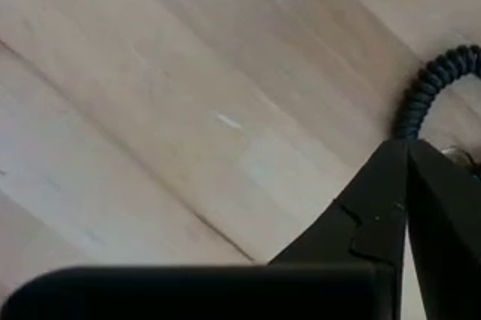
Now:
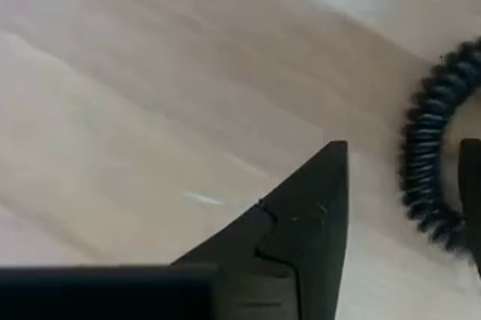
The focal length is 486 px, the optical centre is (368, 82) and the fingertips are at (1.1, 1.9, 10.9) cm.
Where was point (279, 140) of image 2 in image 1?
[302, 90]
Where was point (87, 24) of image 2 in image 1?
out of view
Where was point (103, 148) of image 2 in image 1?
[163, 68]
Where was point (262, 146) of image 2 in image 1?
[288, 92]
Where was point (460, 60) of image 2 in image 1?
[448, 59]
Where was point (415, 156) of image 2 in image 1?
[402, 128]
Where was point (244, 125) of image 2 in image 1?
[279, 74]
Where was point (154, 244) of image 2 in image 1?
[182, 152]
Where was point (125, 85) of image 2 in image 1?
[198, 25]
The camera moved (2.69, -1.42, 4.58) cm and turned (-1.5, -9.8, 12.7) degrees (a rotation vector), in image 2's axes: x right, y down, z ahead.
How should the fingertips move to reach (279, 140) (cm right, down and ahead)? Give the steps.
In image 1: (302, 90)
Lens distortion: small
Without the rotation = (302, 90) rotated by (1.5, 9.8, -12.7) degrees = (387, 82)
Parallax in x = 387 - 279 = 108 px
Pixels from centre = 387 - 368 = 19 px
Depth = (focal length * move right - pixels from centre * move ahead) / parallax = (486 * 2.69 - 19 * 4.58) / 108 = (1307.34 - 87.02) / 108 = 1220.32 / 108 = 11.3 cm
Right of the camera = (x - centre x) * depth / focal length = (279 - 368) * 11.3 / 486 = -2.1 cm
Down from the camera = (y - centre y) * depth / focal length = (140 - 82) * 11.3 / 486 = 1.3 cm
From the fingertips = (right, down, depth) - fingertips = (-2.1, 1.3, 11.3) - (1.1, 1.9, 10.9) = (-3.2, -0.6, 0.4) cm
Between the fingers? maybe
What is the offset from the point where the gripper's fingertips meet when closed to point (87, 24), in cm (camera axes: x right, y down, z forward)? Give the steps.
In image 1: out of view, so can't triangulate
Estimated depth ≈ 11.2 cm
Right of the camera = (x - centre x) * depth / focal length = (87 - 368) * 11.2 / 486 = -6.5 cm
Down from the camera = (y - centre y) * depth / focal length = (24 - 82) * 11.2 / 486 = -1.3 cm
From the fingertips = (right, down, depth) - fingertips = (-6.5, -1.3, 11.2) - (1.1, 1.9, 10.9) = (-7.6, -3.2, 0.3) cm
Between the fingers? no
